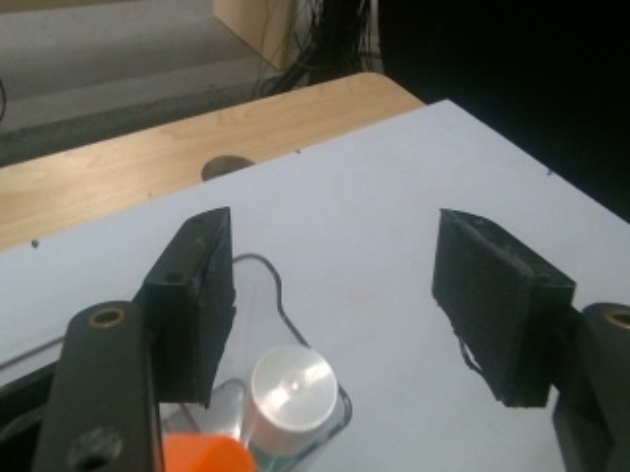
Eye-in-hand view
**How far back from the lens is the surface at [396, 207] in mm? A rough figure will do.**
332 mm

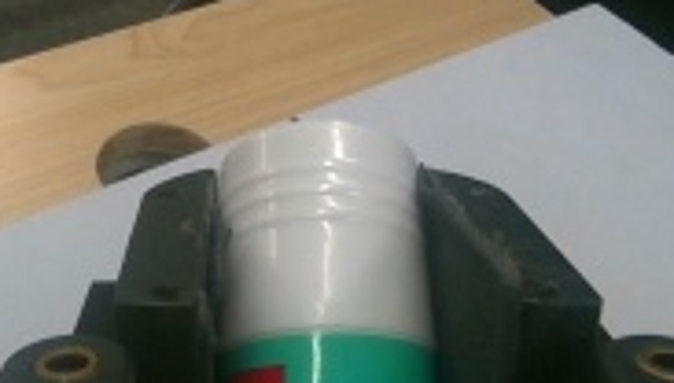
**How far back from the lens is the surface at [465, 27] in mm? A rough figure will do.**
432 mm

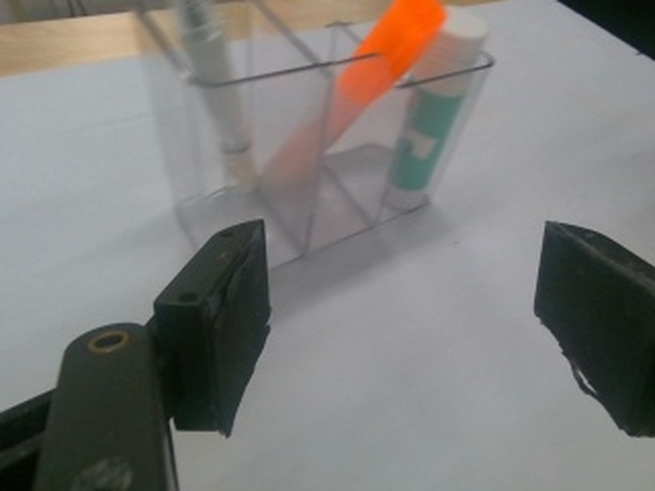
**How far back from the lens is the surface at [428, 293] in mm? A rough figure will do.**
210 mm

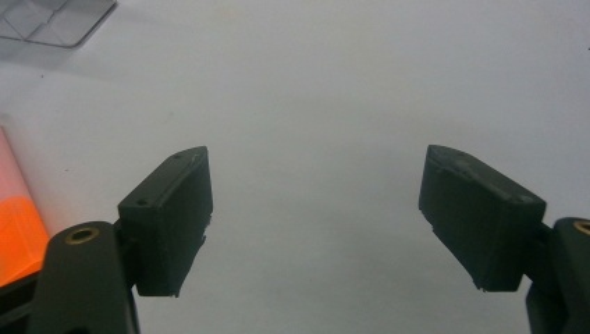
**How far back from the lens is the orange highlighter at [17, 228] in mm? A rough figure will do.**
130 mm

